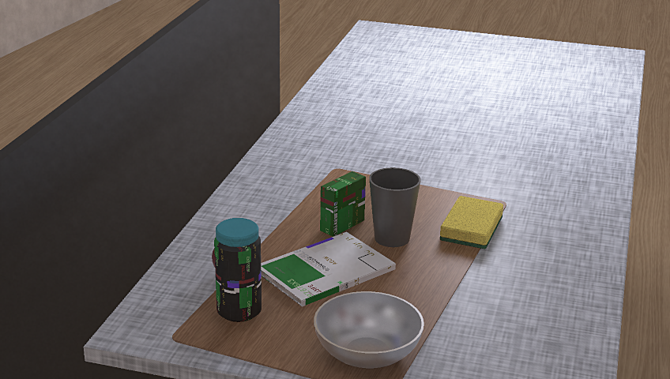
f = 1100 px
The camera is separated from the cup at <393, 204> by 1.64 m.
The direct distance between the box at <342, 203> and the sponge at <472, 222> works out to 0.21 m.
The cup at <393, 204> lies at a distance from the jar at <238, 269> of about 0.30 m.
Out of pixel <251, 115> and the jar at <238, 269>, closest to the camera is the jar at <238, 269>.
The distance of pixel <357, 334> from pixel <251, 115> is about 1.25 m.
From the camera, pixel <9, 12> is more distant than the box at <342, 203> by 2.78 m.
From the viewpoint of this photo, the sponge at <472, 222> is 1.71 m away.
